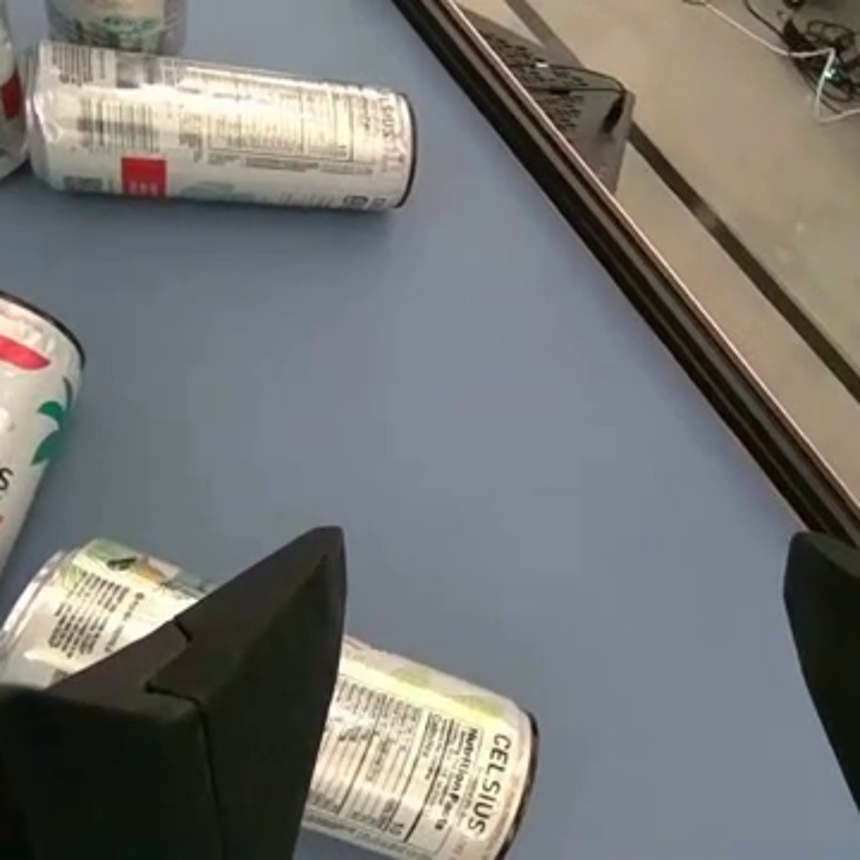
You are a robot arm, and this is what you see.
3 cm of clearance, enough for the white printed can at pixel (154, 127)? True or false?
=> false
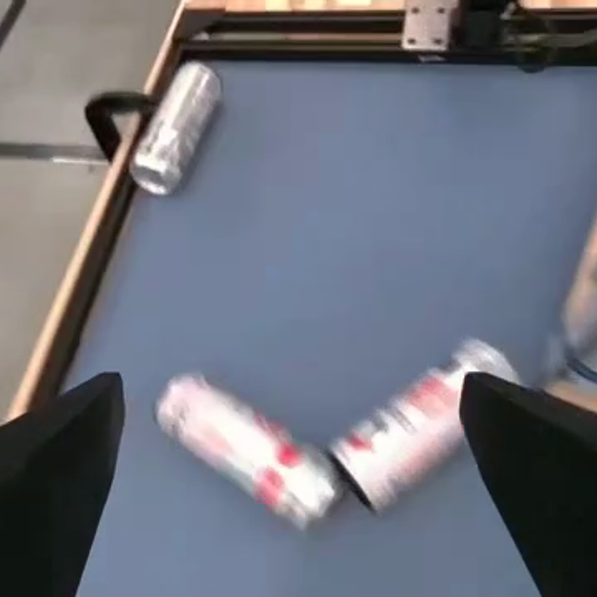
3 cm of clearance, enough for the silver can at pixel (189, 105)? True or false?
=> false
